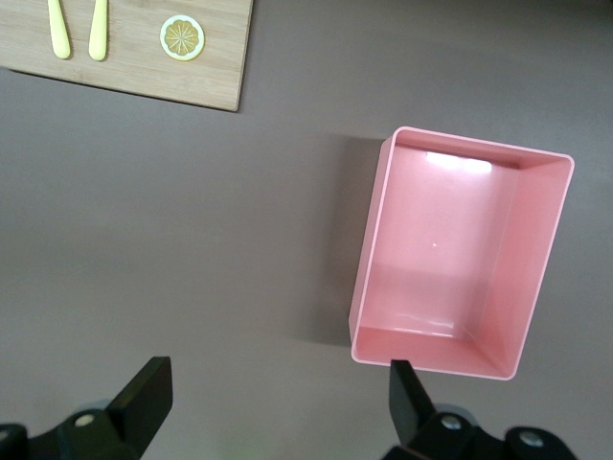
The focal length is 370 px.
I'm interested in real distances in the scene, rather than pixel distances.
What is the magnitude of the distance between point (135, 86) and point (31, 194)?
232 mm

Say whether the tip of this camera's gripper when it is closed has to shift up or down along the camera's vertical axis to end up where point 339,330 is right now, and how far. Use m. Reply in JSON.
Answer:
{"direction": "down", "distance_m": 0.103}

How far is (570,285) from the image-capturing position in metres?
0.61

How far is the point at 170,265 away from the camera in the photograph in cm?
58.5

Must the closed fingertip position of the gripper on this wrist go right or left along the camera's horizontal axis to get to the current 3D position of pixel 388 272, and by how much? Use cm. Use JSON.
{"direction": "right", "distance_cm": 13.9}

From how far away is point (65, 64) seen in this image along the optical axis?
515 millimetres

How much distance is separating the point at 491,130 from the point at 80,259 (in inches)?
26.27

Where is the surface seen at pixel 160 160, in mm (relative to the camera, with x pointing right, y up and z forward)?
(-223, 106, 554)

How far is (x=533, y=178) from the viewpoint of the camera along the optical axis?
1.775ft

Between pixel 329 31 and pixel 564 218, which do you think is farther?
pixel 564 218

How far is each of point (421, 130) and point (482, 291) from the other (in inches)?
11.95

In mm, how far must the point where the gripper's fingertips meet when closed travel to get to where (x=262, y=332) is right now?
463

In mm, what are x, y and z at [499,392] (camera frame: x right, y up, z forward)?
(333, -282, 643)

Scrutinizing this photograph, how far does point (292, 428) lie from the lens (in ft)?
2.12

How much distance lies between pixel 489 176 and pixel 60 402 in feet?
2.62

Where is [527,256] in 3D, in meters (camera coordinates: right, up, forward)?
(0.317, -0.036, 0.534)

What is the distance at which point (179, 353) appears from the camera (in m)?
0.61

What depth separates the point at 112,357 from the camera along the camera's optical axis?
61.1cm

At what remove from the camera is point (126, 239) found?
0.57m

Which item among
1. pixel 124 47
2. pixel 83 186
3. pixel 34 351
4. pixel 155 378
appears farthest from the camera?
pixel 34 351

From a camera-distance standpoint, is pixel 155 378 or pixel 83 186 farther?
pixel 83 186

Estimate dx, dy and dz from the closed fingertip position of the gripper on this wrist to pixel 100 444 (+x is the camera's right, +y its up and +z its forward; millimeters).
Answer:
(-41, 7, -74)

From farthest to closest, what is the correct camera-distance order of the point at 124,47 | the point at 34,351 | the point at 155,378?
1. the point at 34,351
2. the point at 124,47
3. the point at 155,378

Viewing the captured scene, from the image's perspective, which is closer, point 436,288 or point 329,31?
point 329,31

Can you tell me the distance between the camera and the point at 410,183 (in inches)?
22.47

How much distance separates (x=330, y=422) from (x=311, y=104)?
531 mm

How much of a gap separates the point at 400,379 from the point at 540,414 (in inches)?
27.62
